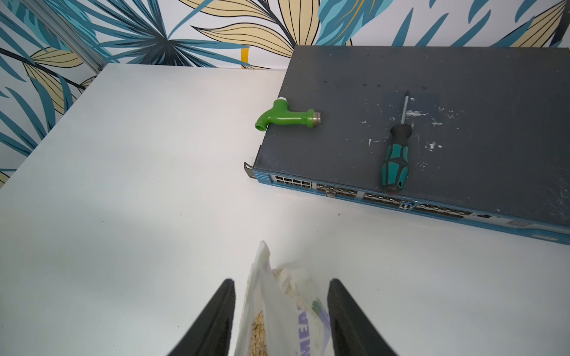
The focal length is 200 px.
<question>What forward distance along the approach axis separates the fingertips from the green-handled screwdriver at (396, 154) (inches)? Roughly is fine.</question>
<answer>The green-handled screwdriver at (396, 154): 7 in.</answer>
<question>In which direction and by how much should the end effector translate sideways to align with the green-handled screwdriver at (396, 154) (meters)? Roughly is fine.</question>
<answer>Just about 0.15 m right.</answer>
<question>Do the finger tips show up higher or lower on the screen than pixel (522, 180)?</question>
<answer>The finger tips are lower in the photo.</answer>
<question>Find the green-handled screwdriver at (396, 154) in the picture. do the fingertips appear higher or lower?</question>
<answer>The fingertips are lower in the picture.</answer>
